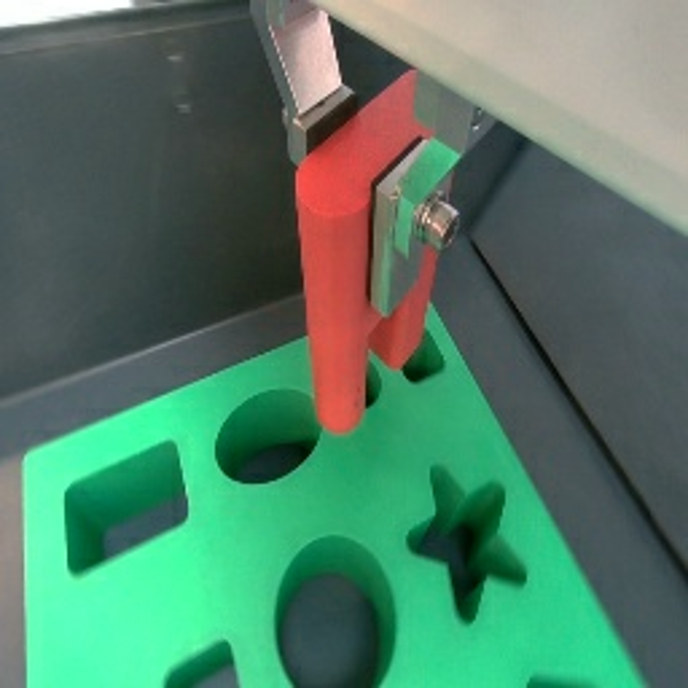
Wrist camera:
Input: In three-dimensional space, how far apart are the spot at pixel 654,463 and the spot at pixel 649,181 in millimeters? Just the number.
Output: 260
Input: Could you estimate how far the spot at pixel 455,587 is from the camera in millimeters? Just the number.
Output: 236
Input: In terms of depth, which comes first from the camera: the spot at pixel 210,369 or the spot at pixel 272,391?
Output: spot at pixel 272,391
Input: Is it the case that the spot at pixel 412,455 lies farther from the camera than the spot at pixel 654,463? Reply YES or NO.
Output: NO
